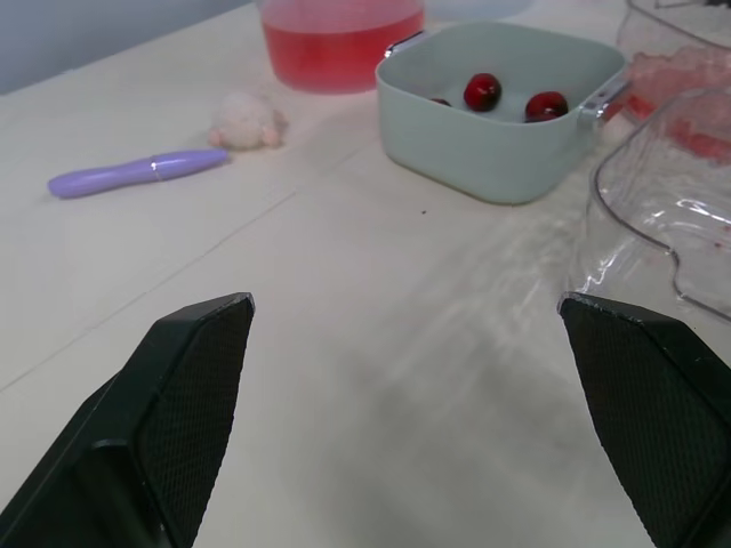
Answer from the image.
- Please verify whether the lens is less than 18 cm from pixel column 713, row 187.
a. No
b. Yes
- a.
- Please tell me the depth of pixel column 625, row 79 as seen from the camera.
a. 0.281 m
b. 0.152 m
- a.
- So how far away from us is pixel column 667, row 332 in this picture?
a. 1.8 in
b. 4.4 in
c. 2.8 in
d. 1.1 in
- c.
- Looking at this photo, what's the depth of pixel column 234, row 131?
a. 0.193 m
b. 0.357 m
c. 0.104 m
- b.
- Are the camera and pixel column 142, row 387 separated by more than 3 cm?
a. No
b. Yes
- b.
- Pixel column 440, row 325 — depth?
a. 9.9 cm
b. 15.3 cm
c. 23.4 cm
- c.
